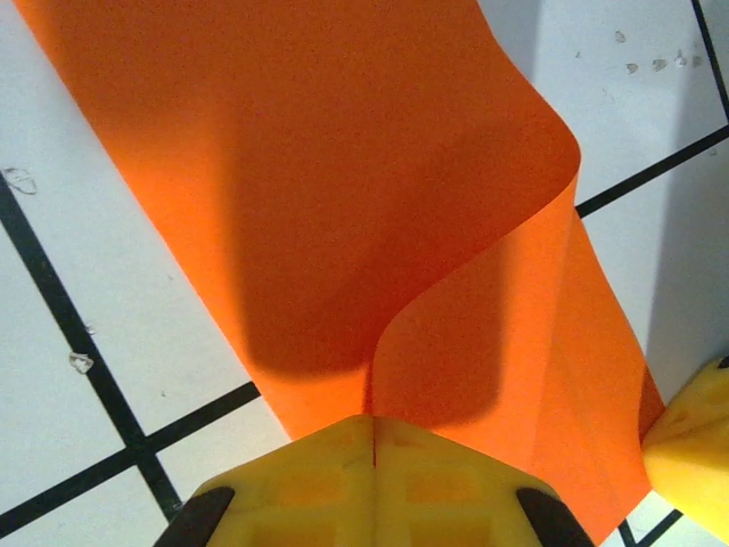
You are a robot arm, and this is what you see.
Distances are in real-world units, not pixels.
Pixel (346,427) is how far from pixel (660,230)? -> About 12 cm
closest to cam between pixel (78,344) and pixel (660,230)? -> Pixel (78,344)
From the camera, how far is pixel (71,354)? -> About 9 cm
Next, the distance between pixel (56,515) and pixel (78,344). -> About 3 cm
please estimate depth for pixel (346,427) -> About 8 cm
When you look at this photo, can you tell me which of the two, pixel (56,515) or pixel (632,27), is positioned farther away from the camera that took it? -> Pixel (632,27)
